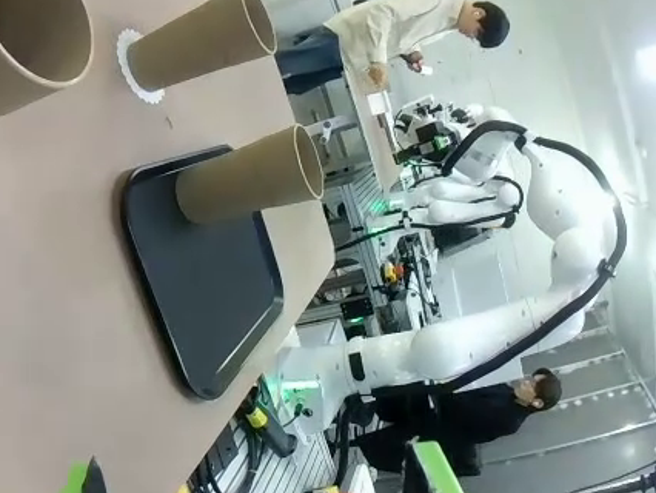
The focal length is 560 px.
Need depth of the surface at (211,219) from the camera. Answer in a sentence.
Measured from the camera, the surface at (211,219) is 66.0 centimetres away.
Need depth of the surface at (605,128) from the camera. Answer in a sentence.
Measured from the camera, the surface at (605,128) is 404.4 centimetres away.
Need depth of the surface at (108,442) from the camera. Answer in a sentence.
Measured from the camera, the surface at (108,442) is 42.4 centimetres away.
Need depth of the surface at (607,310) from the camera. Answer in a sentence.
Measured from the camera, the surface at (607,310) is 467.4 centimetres away.
